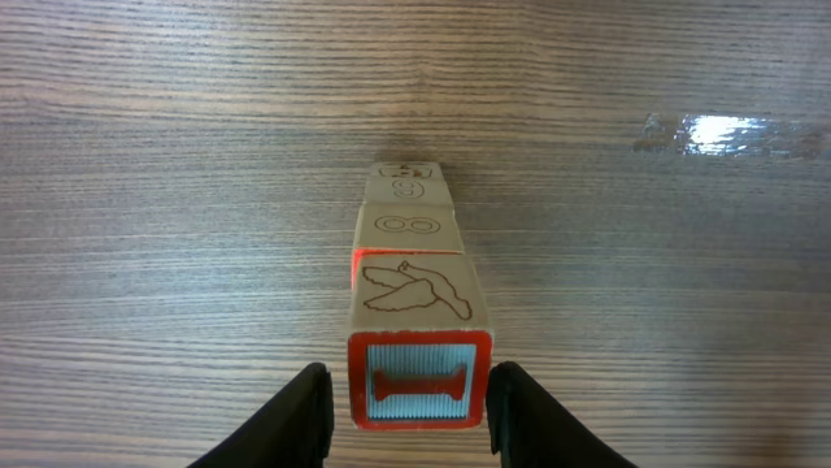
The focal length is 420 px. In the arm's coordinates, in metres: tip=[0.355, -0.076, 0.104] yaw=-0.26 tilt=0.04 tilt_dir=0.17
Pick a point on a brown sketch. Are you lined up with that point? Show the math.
Brown sketch: pixel (422, 286)
Spot straight below the gripper: (412, 384)
Gap right in the picture ≈ 0.003 m
Gap up in the picture ≈ 0.020 m
Picture right, in the arm's axes = (cos(yaw), sin(yaw)) = (cos(-0.26), sin(-0.26)) = (0.966, -0.257)
Picture up, in the arm's axes = (-sin(yaw), cos(yaw)) = (0.257, 0.966)
Move = gap right × picture right + gap up × picture up = 0.003 × (0.966, -0.257) + 0.020 × (0.257, 0.966) = (0.008, 0.019) m
Target = tip + move = (0.355, -0.076) + (0.008, 0.019) = (0.363, -0.057) m
Length of the move = √(0.008² + 0.019²) = 0.021 m
Lined up (within 0.02 m)? 0.021 ≥ 0.02, so no
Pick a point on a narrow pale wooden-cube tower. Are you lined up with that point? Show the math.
Narrow pale wooden-cube tower: pixel (420, 324)
Spot straight below the gripper: (412, 384)
Gap right in the picture ≈ 0.002 m
Gap up in the picture ≈ 0.020 m
Picture right, in the arm's axes = (cos(yaw), sin(yaw)) = (cos(-0.26), sin(-0.26)) = (0.966, -0.257)
Picture up, in the arm's axes = (-sin(yaw), cos(yaw)) = (0.257, 0.966)
Move = gap right × picture right + gap up × picture up = 0.002 × (0.966, -0.257) + 0.020 × (0.257, 0.966) = (0.007, 0.019) m
Target = tip + move = (0.355, -0.076) + (0.007, 0.019) = (0.362, -0.057) m
Length of the move = √(0.007² + 0.019²) = 0.02025 m
Lined up (within 0.02 m)? 0.02025 ≥ 0.02, so no
